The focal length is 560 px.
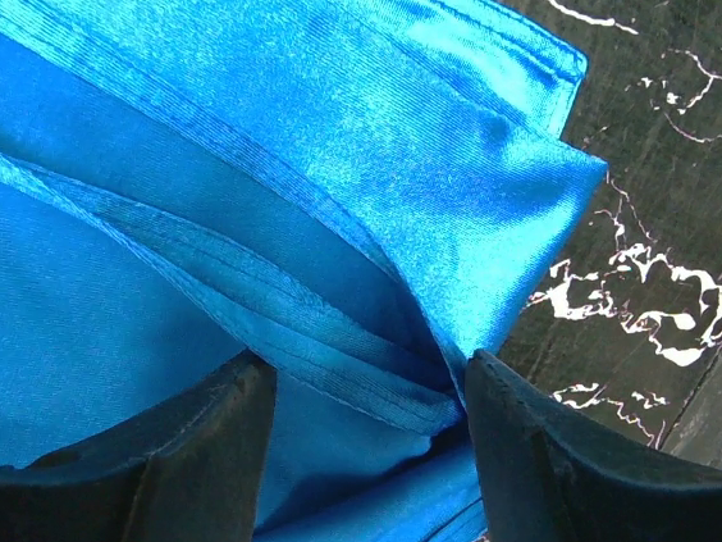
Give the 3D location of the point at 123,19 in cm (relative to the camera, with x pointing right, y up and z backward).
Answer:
(-4.7, 5.0, -11.2)

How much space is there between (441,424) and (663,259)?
110mm

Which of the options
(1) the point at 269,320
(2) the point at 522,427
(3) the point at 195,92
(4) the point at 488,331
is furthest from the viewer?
(4) the point at 488,331

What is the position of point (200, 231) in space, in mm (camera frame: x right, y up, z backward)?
(-37, 9, -129)

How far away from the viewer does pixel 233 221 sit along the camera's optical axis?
0.434 ft

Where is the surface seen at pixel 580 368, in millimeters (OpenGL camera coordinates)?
(85, -38, -210)

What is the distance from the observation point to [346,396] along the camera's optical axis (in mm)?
152

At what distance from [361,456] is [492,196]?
0.08m

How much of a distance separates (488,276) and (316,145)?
61 mm

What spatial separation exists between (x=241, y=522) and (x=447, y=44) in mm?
120

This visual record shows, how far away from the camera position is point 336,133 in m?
0.13

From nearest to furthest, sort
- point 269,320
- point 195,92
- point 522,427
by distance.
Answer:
point 522,427 < point 195,92 < point 269,320

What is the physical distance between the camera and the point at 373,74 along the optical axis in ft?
0.43

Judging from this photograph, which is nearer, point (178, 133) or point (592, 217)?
point (178, 133)

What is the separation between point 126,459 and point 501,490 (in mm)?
69

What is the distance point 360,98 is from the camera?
0.13 m

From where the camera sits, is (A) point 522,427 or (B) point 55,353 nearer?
(A) point 522,427

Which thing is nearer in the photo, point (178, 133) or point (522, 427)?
point (522, 427)

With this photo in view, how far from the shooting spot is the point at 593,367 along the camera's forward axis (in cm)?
21.2

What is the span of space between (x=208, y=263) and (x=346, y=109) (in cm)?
4.9

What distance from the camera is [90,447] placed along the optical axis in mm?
80

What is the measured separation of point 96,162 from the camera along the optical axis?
0.12 m

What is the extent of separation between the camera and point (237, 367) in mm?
124
